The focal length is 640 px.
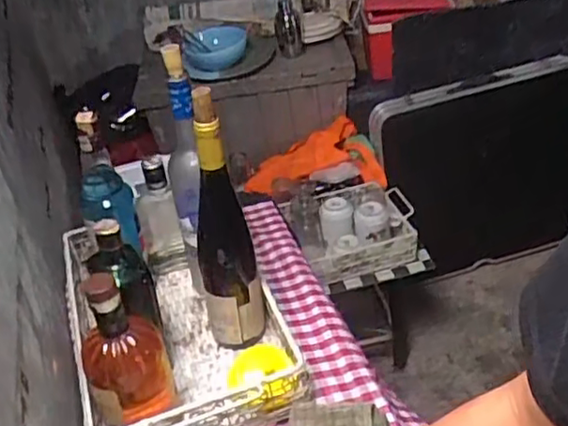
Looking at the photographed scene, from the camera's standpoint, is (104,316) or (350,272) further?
(350,272)

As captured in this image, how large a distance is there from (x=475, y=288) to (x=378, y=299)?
2.054 feet

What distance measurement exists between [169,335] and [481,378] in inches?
45.49

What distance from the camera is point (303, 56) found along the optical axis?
1849 millimetres

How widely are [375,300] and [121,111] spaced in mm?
937

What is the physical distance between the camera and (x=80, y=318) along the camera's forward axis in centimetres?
90.8

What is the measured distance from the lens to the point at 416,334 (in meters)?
2.053

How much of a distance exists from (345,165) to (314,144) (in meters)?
0.153

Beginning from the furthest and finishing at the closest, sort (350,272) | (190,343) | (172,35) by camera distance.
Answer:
(172,35) > (350,272) > (190,343)

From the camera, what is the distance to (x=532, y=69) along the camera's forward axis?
1831 mm

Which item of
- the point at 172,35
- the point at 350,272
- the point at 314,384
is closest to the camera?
the point at 314,384

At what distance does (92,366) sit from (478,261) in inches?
65.11

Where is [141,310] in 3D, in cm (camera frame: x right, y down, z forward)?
(-17.1, 11.7, 77.5)

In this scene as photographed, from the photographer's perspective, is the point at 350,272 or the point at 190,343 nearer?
the point at 190,343

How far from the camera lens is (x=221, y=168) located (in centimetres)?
73.5

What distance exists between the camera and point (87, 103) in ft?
6.016

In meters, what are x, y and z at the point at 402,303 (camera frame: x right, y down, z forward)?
(0.367, 0.281, 1.997)

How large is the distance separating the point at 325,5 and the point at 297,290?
1426 millimetres

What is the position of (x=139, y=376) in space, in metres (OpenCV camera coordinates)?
(-0.160, 0.182, 0.715)

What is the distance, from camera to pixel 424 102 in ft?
5.898

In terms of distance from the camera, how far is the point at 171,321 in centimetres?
94.5

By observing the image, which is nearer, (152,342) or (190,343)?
(152,342)

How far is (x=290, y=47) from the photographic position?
191.4cm
